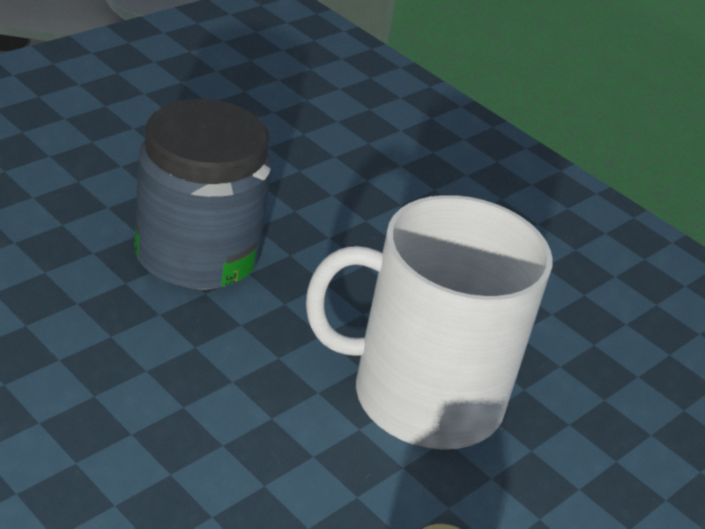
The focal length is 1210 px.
[request] Need depth of the jar at 202,193 from the camera.
A: 0.70 metres B: 0.36 metres C: 0.18 metres
[reply] A: 0.70 metres
[request] Is the surface at 241,346 less than 1.2 metres out from the lens?
A: No B: Yes
[reply] B: Yes
[request] I want to know how far the mug at 436,333 is from the camera.
A: 0.38 metres B: 0.63 metres
[reply] B: 0.63 metres
[request] The surface at 448,346 — depth?
A: 0.63 metres B: 1.03 metres C: 2.71 metres D: 1.67 metres
[reply] A: 0.63 metres
[request] Depth estimate for the surface at 376,260, please.
A: 0.14 metres B: 0.65 metres C: 0.30 metres
[reply] B: 0.65 metres
[request] Checking: how far is the surface at 429,263 from my camera right now?
A: 0.70 metres B: 1.12 metres
[reply] A: 0.70 metres
[request] Estimate the distance between the camera and the surface at 249,142.
A: 1.32 metres B: 0.72 metres
[reply] B: 0.72 metres
[request] How far into the scene is the surface at 439,364, counting from the camera?
A: 0.14 metres B: 0.64 metres C: 0.30 metres D: 0.06 metres
[reply] B: 0.64 metres
